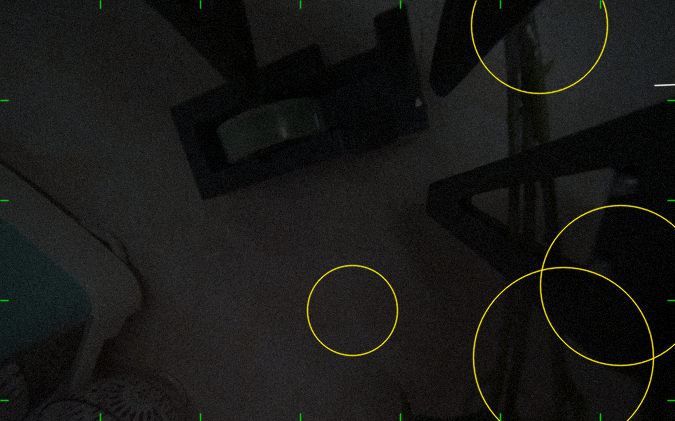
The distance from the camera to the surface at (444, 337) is 17.4 cm.
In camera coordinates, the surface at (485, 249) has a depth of 9.4 cm.
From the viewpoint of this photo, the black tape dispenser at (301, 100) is 9.9 cm away.
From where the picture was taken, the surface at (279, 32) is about 15.0 cm away.
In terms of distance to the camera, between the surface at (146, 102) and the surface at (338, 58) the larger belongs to the surface at (146, 102).
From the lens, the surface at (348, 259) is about 17.5 cm away.
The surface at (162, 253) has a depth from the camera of 20.6 cm.
